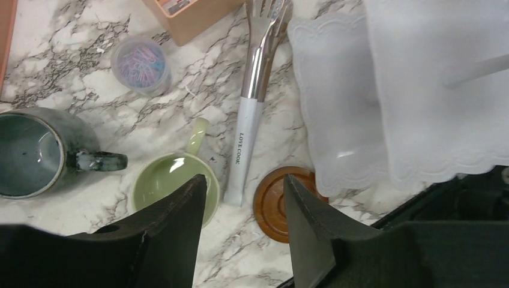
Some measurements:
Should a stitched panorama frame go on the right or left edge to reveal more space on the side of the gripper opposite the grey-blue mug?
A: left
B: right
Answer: B
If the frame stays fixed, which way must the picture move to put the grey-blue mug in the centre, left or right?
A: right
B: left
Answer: A
